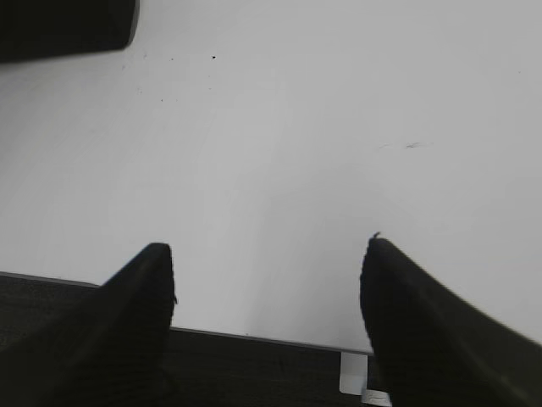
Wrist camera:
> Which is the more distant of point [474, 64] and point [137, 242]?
point [474, 64]
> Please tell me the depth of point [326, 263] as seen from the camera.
Approximately 30.3 cm.
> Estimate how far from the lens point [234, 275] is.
It's roughly 30.2 cm from the lens.
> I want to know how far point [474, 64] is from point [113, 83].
About 33.4 cm, straight-line.
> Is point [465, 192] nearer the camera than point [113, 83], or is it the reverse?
It looks like point [465, 192] is nearer.
